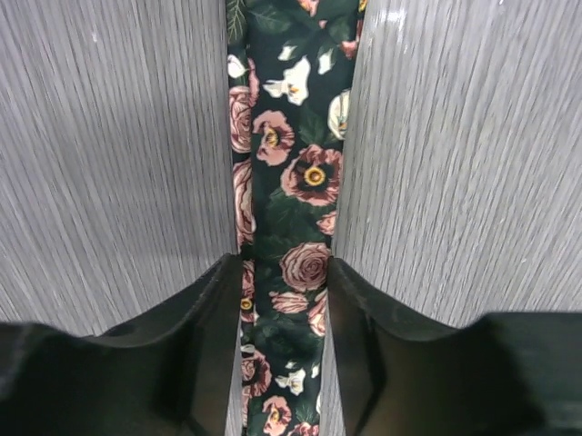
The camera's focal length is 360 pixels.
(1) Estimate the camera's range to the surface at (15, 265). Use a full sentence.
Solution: In this image, the depth of the surface at (15, 265) is roughly 15.8 cm.
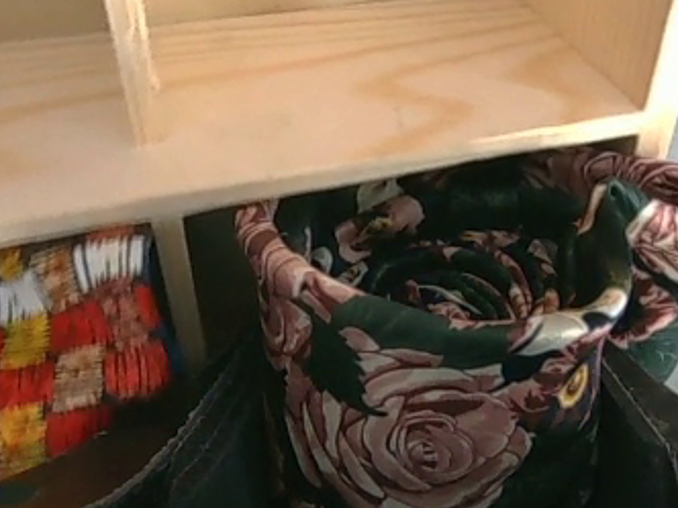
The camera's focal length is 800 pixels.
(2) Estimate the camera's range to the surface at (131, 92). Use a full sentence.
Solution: In this image, the depth of the surface at (131, 92) is roughly 10.8 cm.
